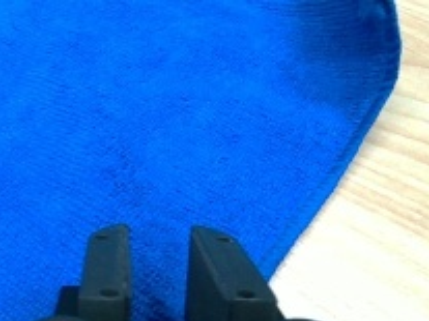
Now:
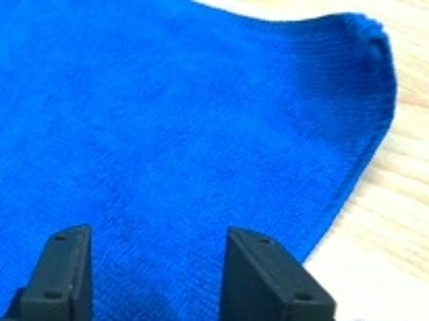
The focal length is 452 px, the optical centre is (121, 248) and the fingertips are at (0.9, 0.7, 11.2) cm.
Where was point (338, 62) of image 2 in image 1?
[342, 24]
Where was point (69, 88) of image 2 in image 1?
[73, 56]
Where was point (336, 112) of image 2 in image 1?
[340, 75]
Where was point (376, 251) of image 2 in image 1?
[379, 211]
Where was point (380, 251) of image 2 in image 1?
[383, 211]
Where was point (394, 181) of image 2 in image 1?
[398, 142]
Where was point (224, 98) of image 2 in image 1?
[228, 63]
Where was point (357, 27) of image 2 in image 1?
out of view
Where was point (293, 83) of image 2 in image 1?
[296, 47]
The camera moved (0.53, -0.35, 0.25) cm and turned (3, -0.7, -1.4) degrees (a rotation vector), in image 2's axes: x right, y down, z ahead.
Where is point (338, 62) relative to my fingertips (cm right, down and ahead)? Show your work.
Same point in image 1: (342, 24)
Lens distortion: small
With the camera's turn undone = (342, 24) rotated by (-3, 0.7, 1.4) degrees = (349, 57)
Disparity in x = 349 - 338 = 11 px
Pixels from centre = 349 - 121 = 228 px
Depth = (focal length · move right - pixels from centre · move ahead) / disparity = (452 · 0.53 - 228 · 0.25) / 11 = (239.56 - 57) / 11 = 182.56 / 11 = 16.6 cm
Right of the camera = (x - centre x) · depth / focal length = (338 - 121) · 16.6 / 452 = 8.0 cm
Down from the camera = (y - centre y) · depth / focal length = (62 - 248) · 16.6 / 452 = -6.8 cm
From the fingertips = (right, down, depth) - fingertips = (8.0, -6.8, 16.6) - (0.9, 0.7, 11.2) = (7.1, -7.5, 5.4) cm
Is that point where the fingertips would close? no
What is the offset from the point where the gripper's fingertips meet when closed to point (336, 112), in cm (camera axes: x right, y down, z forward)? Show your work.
Same point in image 1: (340, 75)
Lens distortion: small
With the camera's turn undone = (340, 75) rotated by (-3, 0.7, 1.4) degrees = (347, 106)
Disparity in x = 347 - 336 = 11 px
Pixels from centre = 347 - 121 = 226 px
Depth = (focal length · move right - pixels from centre · move ahead) / disparity = (452 · 0.53 - 226 · 0.25) / 11 = (239.56 - 56.5) / 11 = 183.06 / 11 = 16.6 cm
Right of the camera = (x - centre x) · depth / focal length = (336 - 121) · 16.6 / 452 = 7.9 cm
Down from the camera = (y - centre y) · depth / focal length = (112 - 248) · 16.6 / 452 = -5.0 cm
From the fingertips = (right, down, depth) - fingertips = (7.9, -5.0, 16.6) - (0.9, 0.7, 11.2) = (7.0, -5.7, 5.4) cm
Is that point where the fingertips would close? no
